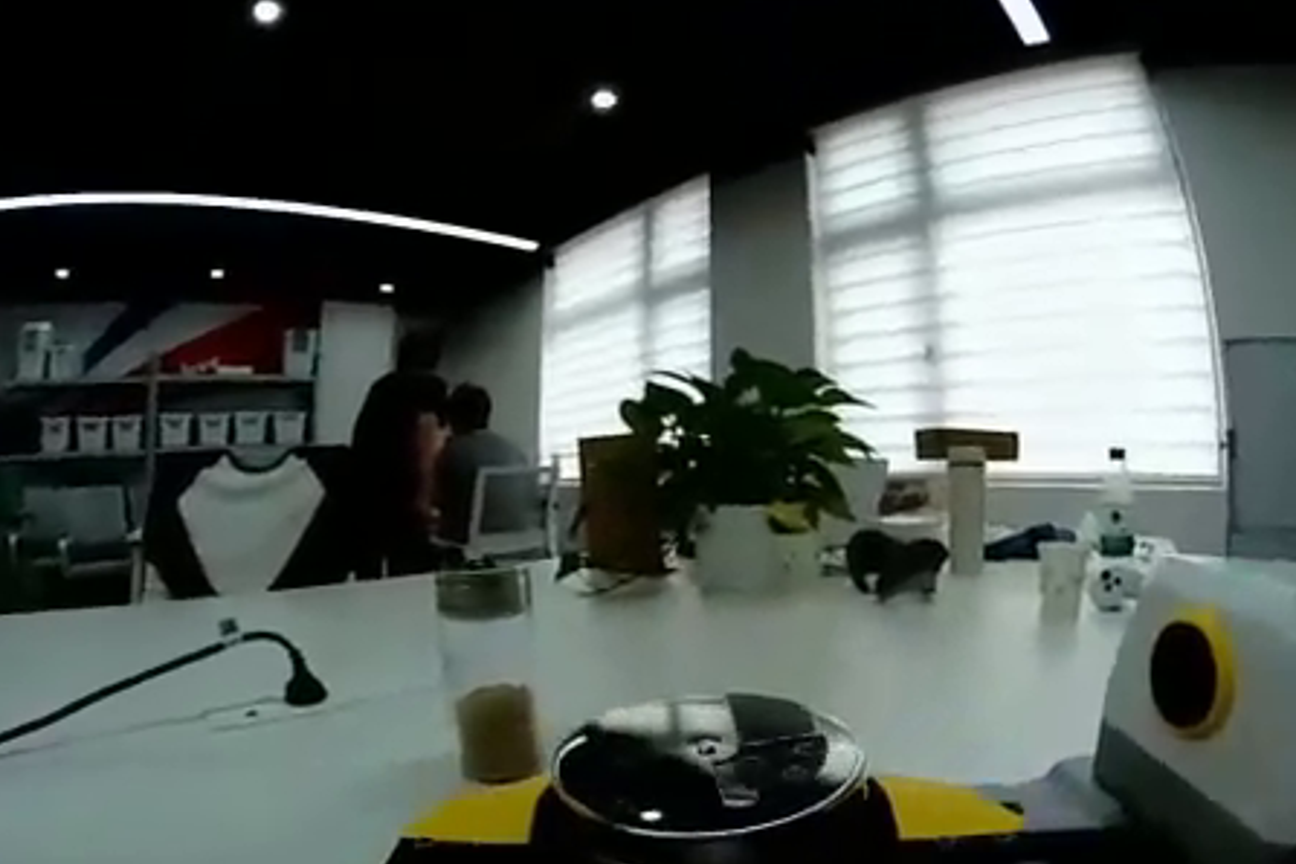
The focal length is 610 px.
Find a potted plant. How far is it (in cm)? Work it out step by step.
Position in the image: (752, 442)
Edges: (659, 501), (844, 432)
Apparent span = sqrt((844 - 659)^2 + (501 - 432)^2) = 197 px
Physical span: about 30.0 cm
Distance = focal length * physical span / apparent span = 610 * 30.0 / 197 = 92.9 cm
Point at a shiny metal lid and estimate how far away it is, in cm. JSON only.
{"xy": [694, 766], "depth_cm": 9.9}
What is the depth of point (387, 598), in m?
0.82
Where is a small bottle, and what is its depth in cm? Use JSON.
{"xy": [482, 607], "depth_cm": 30.2}
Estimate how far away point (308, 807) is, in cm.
24.5
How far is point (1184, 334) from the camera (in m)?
1.65
